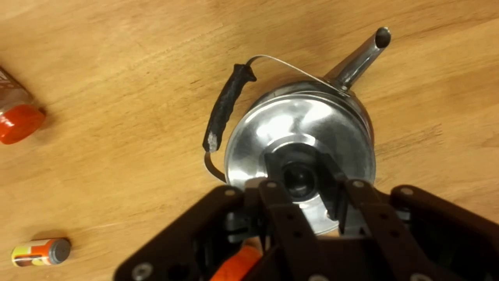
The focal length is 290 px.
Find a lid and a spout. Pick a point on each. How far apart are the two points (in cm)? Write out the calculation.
Lid: pixel (298, 118), depth ≈ 17.5 cm
Spout: pixel (373, 48), depth ≈ 17.0 cm
Offset across the image ≈ 6.0 cm
Depth offset = 17.5 - 17.0 = 0.5 cm
Total distance = √(offset across the image² + depth offset²) = √(6.0² + 0.5²) = 6.0 cm
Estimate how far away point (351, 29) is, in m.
0.260
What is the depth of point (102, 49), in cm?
28.0
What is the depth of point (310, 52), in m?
0.268
